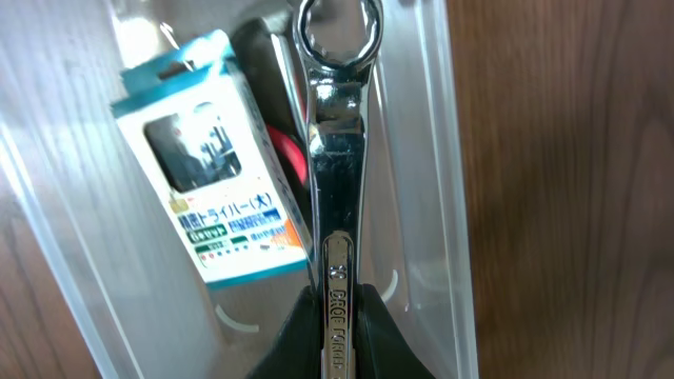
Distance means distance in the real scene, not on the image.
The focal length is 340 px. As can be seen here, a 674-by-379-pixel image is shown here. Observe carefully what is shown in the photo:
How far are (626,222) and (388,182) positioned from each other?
20.0 cm

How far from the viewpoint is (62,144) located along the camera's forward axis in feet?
0.766

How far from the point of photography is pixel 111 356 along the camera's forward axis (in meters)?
0.279

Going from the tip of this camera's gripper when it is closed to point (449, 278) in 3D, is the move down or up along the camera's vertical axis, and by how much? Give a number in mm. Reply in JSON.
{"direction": "down", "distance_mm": 39}

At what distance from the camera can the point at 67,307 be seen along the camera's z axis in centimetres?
26.5

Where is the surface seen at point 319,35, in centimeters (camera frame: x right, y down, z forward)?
(-0.9, -10.1, 22.5)

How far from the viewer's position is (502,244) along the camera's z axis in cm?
27.3

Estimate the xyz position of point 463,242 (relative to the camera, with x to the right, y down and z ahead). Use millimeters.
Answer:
(103, 43, 270)

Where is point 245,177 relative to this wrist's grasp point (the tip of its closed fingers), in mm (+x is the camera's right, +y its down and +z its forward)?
(-50, -41, 102)

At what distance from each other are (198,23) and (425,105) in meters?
0.161

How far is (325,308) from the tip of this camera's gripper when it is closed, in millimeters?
16

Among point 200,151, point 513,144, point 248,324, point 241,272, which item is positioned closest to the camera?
point 200,151

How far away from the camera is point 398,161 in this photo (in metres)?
0.250

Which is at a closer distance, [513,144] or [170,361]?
[513,144]

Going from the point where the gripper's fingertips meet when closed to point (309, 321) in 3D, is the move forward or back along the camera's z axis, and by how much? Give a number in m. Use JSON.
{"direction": "back", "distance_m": 0.022}

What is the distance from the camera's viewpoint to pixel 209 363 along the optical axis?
0.286 m

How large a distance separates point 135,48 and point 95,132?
2.51 inches

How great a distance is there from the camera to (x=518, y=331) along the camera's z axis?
296 millimetres

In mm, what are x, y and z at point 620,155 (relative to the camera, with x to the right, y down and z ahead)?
(220, -25, 259)

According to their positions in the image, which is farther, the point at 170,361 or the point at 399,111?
the point at 170,361

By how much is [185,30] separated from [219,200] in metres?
0.114

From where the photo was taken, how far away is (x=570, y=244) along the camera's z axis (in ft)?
0.907

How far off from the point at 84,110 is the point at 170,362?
0.686 ft

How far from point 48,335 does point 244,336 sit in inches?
6.08

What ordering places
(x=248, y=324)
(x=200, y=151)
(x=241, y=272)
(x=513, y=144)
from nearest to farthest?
(x=200, y=151) → (x=241, y=272) → (x=513, y=144) → (x=248, y=324)

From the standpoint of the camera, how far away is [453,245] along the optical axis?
27.0 cm
